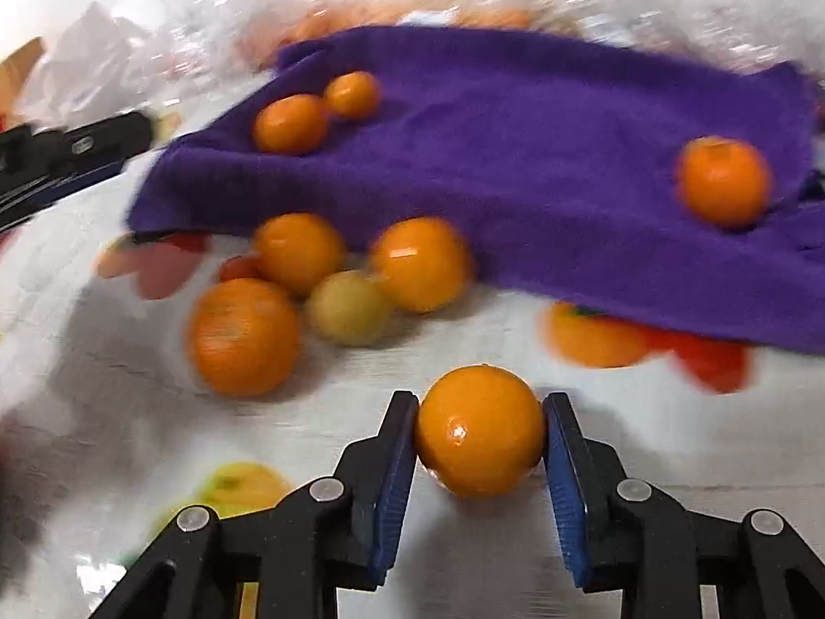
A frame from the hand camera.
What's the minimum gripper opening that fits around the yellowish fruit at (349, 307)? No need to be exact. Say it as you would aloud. Three centimetres.
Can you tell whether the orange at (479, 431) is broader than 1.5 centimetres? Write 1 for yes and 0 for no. 1
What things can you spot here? I can see a gripper, several orange fruits, a yellowish round fruit, a purple cloth, a fruit-patterned surface and some clear plastic.
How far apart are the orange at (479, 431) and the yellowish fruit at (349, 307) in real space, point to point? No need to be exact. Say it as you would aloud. Seven centimetres.
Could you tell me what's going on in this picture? A black gripper with blue pads is holding an orange fruit above a pale, fruit-patterned surface, with more round fruits and a purple cloth behind it.
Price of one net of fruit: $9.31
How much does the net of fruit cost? $9.31
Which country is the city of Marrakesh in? Marrakesh is in Morocco.
